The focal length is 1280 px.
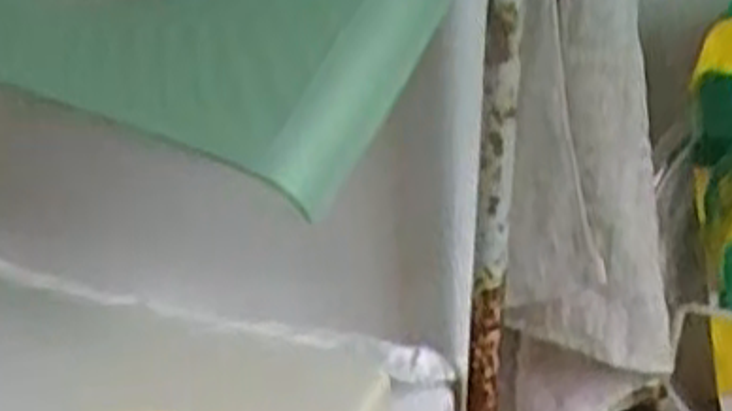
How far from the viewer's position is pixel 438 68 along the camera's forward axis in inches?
21.53

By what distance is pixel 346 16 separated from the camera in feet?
1.526

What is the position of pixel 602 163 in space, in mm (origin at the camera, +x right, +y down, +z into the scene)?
(111, -20, 592)

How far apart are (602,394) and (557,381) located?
2.5 centimetres

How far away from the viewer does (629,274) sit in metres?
0.594

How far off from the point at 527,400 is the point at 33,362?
25.6cm

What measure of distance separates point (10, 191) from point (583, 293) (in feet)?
1.027

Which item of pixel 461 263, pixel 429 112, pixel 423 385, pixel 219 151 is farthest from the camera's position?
pixel 461 263

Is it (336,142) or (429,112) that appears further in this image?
(429,112)

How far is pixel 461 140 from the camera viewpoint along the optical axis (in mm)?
615

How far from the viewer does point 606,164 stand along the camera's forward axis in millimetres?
592

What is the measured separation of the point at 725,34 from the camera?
0.680 meters

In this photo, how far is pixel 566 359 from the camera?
658 millimetres

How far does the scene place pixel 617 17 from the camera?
559 mm

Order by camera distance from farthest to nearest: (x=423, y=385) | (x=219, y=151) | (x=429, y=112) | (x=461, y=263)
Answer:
(x=461, y=263), (x=423, y=385), (x=429, y=112), (x=219, y=151)

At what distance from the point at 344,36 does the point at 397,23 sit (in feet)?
0.136

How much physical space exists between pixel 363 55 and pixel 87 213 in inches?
8.56

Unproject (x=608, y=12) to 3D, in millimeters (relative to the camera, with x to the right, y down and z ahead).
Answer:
(106, -85, 555)

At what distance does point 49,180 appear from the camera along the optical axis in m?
0.636

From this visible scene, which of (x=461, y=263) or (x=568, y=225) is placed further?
(x=461, y=263)

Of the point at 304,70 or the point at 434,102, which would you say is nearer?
the point at 304,70

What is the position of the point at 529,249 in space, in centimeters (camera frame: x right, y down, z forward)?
(8.1, 2.2, 62.9)

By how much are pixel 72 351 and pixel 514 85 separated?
0.803 feet
